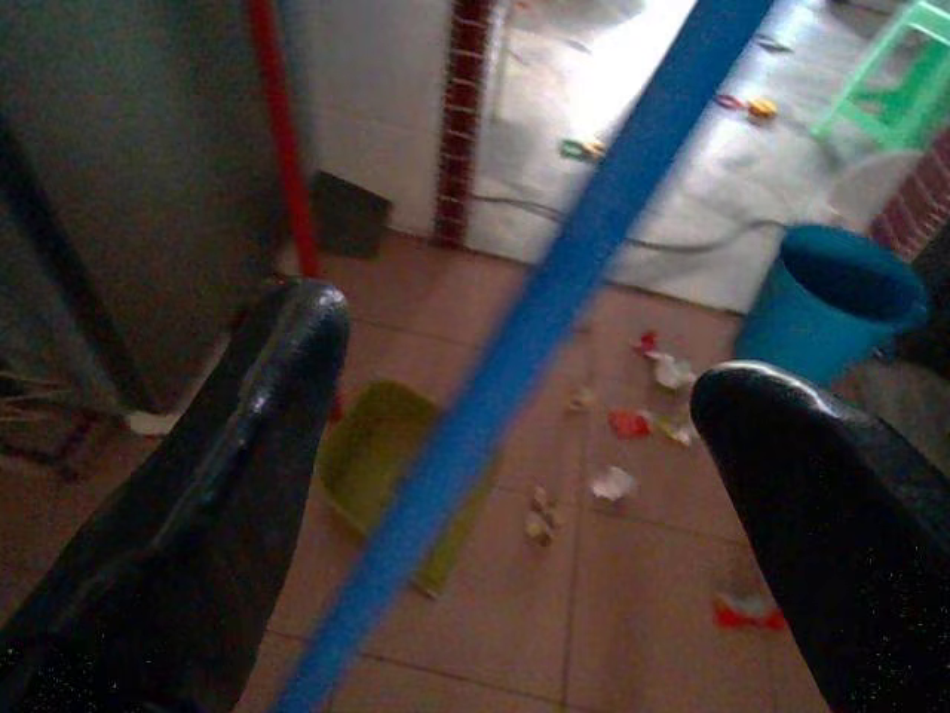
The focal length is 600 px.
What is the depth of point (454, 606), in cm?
84.3
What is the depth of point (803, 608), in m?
0.076
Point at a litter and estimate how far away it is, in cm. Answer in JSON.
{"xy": [615, 483], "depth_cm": 98.0}
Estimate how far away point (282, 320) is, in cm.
8.4
